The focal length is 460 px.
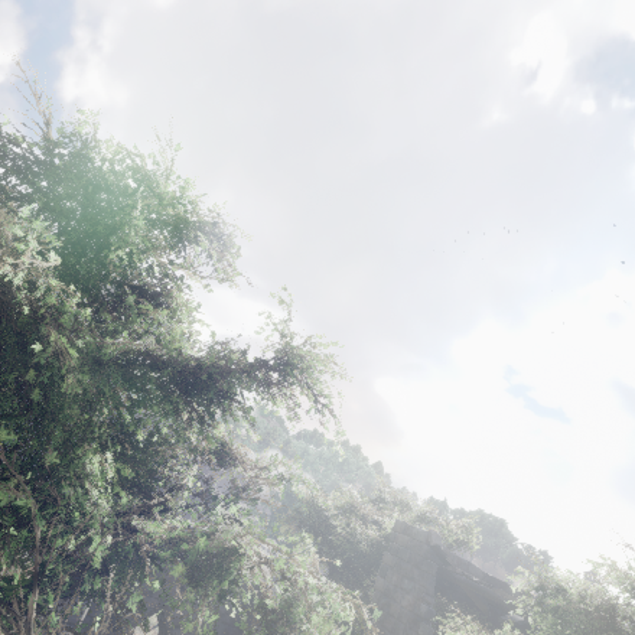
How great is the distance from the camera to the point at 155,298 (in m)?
4.95

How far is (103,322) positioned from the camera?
4.15 metres

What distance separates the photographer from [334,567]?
21759 millimetres

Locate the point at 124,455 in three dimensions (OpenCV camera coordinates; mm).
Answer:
(-2379, 1640, 5826)

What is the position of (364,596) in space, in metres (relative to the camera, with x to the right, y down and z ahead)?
(2.03, 12.32, 22.62)

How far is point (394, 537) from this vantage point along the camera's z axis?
61.6 ft

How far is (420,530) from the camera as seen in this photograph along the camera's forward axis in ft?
59.3

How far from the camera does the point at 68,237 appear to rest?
13.2 feet

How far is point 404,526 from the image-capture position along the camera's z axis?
18.7m

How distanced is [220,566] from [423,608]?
49.1 feet

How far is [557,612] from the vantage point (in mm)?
5827

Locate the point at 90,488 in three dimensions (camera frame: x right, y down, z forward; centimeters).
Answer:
(-221, 161, 462)

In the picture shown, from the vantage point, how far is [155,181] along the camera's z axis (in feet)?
14.3
